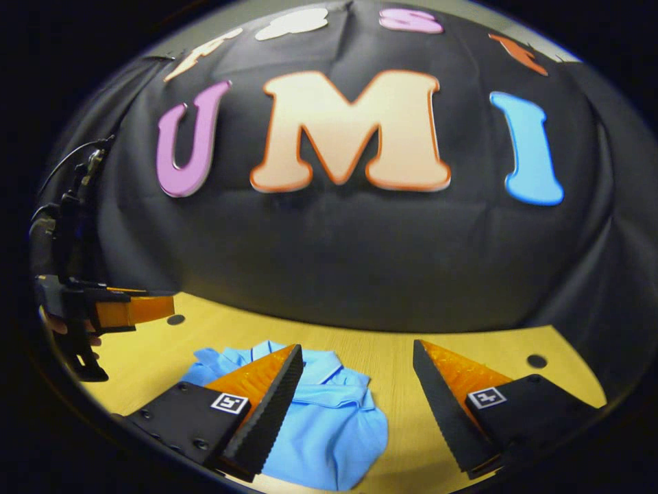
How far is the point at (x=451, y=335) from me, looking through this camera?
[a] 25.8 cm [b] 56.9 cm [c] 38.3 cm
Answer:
c
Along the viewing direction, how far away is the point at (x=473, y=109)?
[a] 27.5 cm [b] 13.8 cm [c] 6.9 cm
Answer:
a
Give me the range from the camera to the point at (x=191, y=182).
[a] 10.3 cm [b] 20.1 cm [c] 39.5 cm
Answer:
c
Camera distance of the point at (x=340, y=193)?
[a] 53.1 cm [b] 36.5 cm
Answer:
b
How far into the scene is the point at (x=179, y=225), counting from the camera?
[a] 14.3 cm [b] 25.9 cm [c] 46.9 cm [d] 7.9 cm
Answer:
c
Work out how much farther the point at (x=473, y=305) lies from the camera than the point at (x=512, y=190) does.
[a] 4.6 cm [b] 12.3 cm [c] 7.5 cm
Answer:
c
